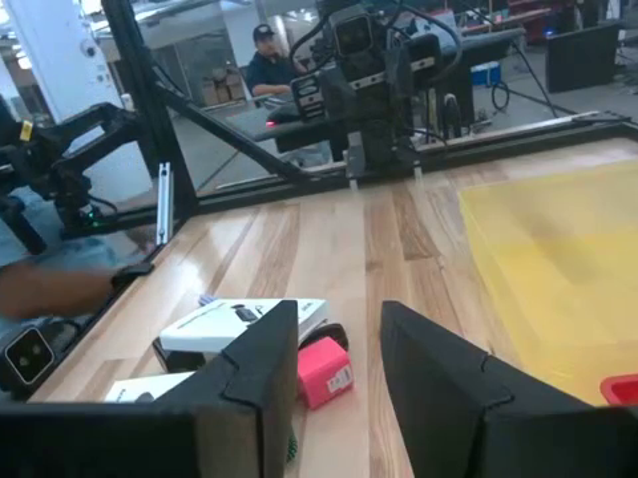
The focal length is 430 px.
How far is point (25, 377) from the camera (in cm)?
40.3
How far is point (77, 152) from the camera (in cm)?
84.6
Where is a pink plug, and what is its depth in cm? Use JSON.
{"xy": [326, 376], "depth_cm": 30.6}
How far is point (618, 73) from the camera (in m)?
3.775
